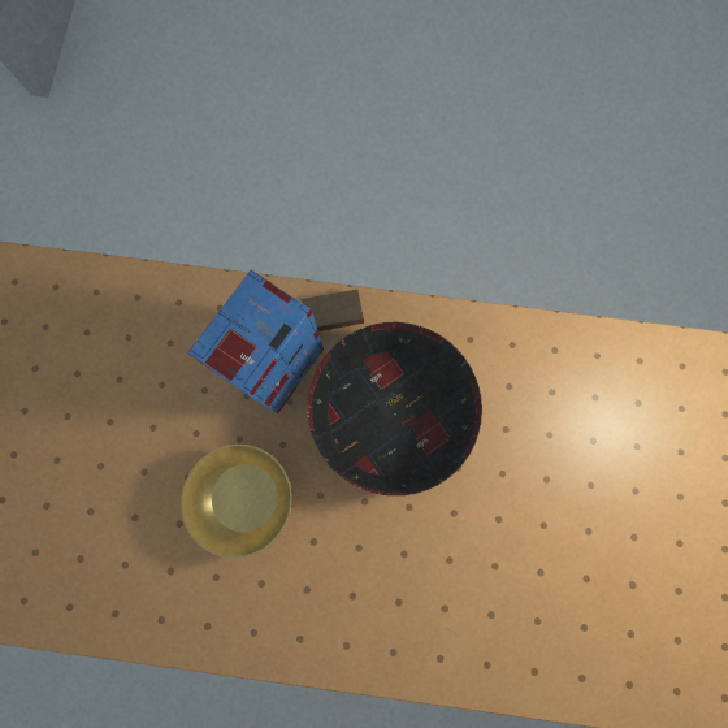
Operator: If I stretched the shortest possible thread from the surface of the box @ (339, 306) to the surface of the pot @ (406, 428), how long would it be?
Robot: around 3 cm
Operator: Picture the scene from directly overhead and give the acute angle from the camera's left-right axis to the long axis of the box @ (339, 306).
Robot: around 11°
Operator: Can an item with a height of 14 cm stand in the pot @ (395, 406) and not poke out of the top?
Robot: no
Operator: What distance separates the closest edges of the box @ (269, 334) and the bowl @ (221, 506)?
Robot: around 5 cm
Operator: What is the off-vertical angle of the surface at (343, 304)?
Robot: around 90°
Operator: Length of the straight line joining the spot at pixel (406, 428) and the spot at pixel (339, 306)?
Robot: around 18 cm
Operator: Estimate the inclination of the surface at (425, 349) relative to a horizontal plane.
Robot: around 72°
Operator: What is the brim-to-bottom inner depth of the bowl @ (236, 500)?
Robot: around 4 cm
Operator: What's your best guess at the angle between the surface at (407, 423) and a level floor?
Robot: around 0°
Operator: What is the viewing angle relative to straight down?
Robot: around 11°
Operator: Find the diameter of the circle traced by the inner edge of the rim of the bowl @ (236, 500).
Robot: around 13 cm
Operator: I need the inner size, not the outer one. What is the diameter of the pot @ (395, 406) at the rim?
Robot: around 20 cm
